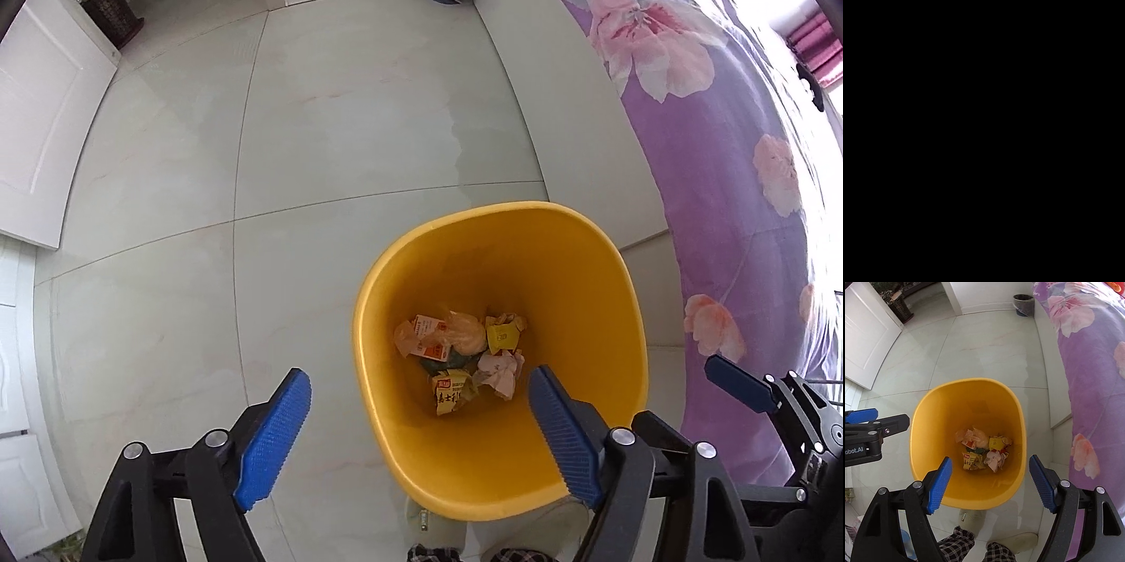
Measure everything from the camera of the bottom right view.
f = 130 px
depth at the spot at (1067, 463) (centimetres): 33
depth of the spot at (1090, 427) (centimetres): 14
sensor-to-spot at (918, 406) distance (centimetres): 24
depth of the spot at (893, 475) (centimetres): 64
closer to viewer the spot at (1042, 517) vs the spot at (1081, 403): spot at (1081, 403)
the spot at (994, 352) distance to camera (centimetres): 69
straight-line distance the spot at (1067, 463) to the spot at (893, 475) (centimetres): 91
